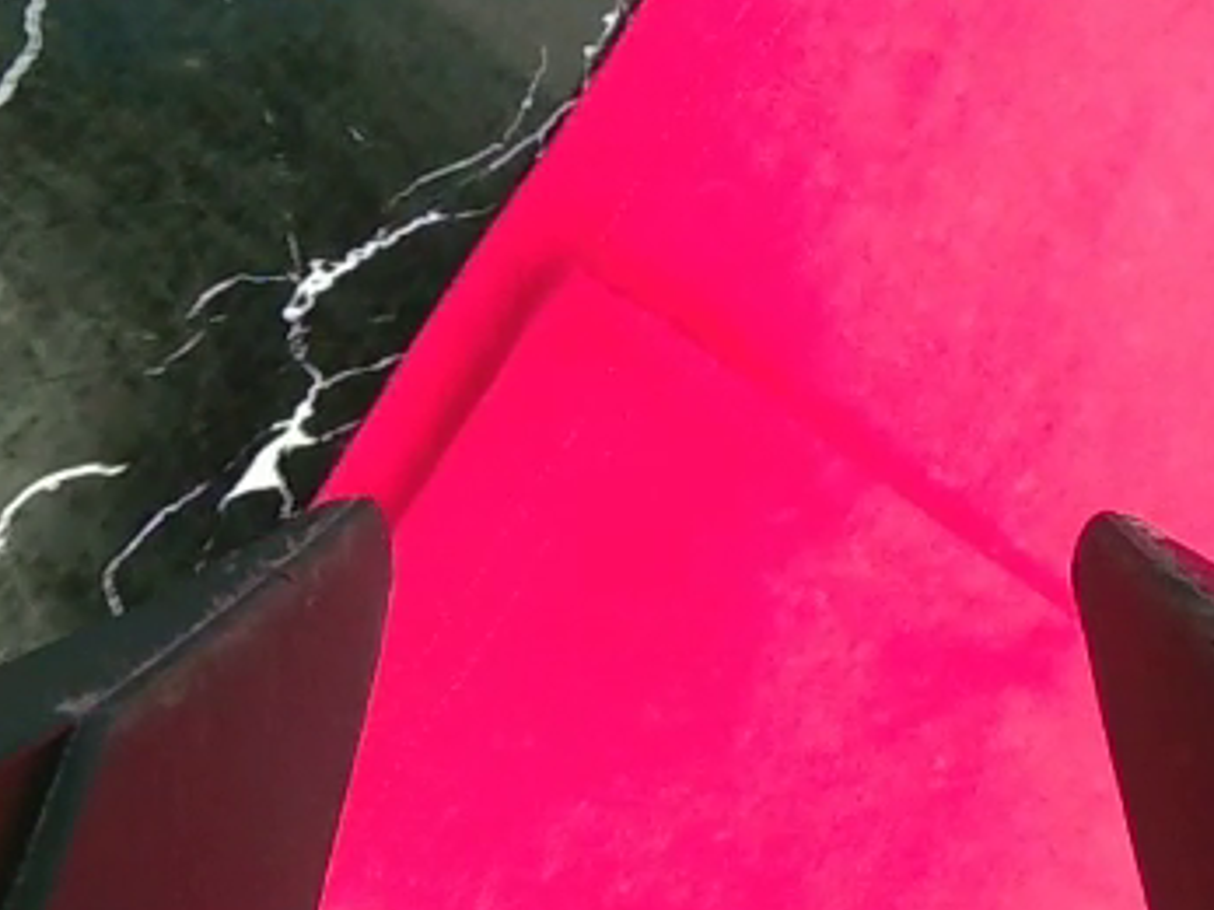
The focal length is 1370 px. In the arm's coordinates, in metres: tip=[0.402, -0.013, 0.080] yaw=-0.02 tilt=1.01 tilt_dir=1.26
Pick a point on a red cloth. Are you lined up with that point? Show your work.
Red cloth: pixel (1089, 131)
Where the gripper would land if lowered vertically: (560, 537)
Gap right in the picture ≈ 0.099 m
Gap up in the picture ≈ 0.075 m
Picture right, in the arm's axes = (cos(yaw), sin(yaw)) = (cos(-0.02), sin(-0.02)) = (1.000, -0.020)
Picture up, in the arm's axes = (-sin(yaw), cos(yaw)) = (0.020, 1.000)
Move = gap right · picture right + gap up · picture up = 0.099 · (1.000, -0.020) + 0.075 · (0.020, 1.000) = (0.101, 0.073) m
Target = tip + move = (0.402, -0.013) + (0.101, 0.073) = (0.503, 0.060) m
Distance to move = √(0.101² + 0.073²) = 0.125 m
Lined up (within 0.02 m)? 0.125 ≥ 0.02, so no
